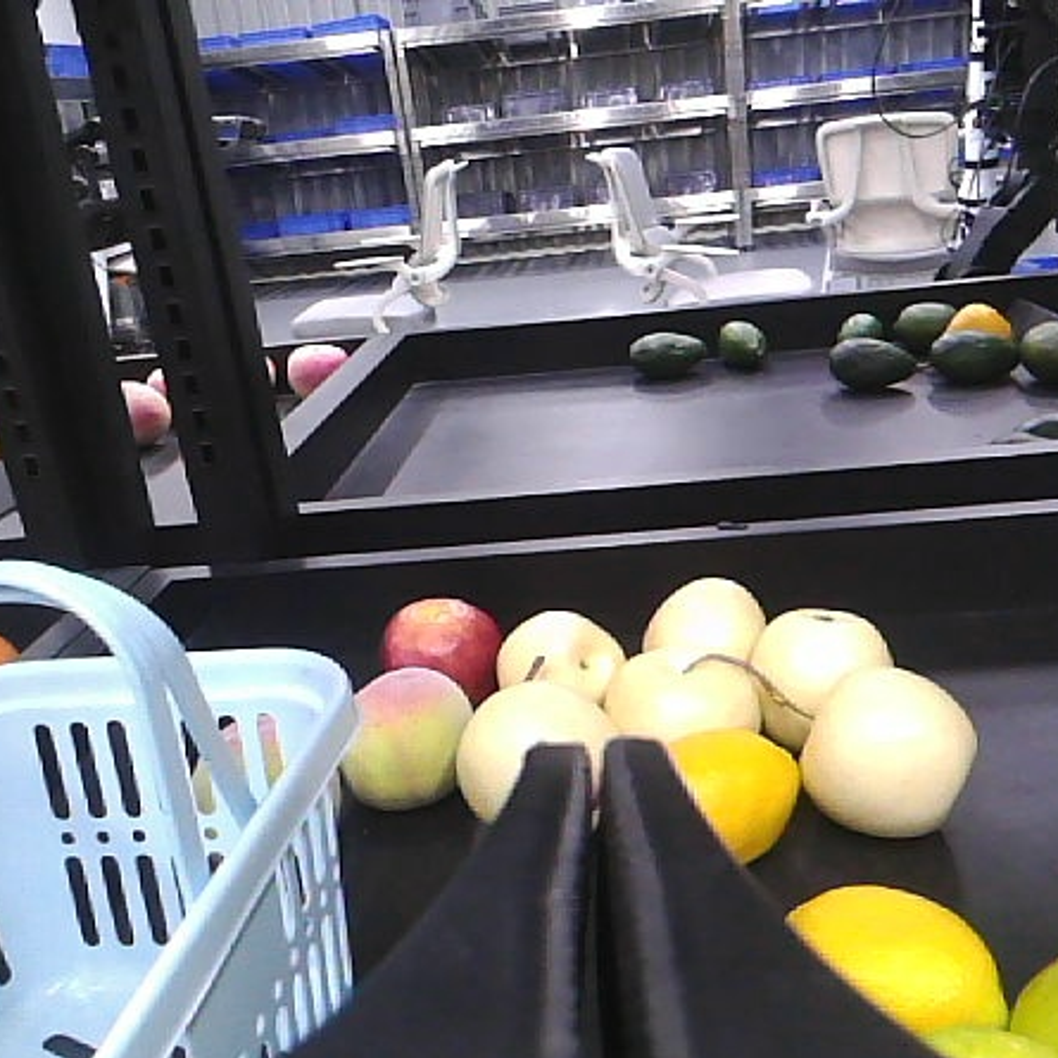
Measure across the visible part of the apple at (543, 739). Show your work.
Real size ~ 8.0 cm
Endpoints: (458, 766), (610, 719)
Apparent size = sqrt((610 - 458)**2 + (766 - 719)**2) = 159 px
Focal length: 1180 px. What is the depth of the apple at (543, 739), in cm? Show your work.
Distance = focal length * real size / apparent size = 1180 * 8.0 / 159 = 59.4 cm
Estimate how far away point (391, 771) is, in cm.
62.6
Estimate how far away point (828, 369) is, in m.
1.452
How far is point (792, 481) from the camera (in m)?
0.890
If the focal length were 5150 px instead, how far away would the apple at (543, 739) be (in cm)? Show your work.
Distance = focal length * real size / apparent size = 5150 * 8.0 / 159 = 259.1 cm
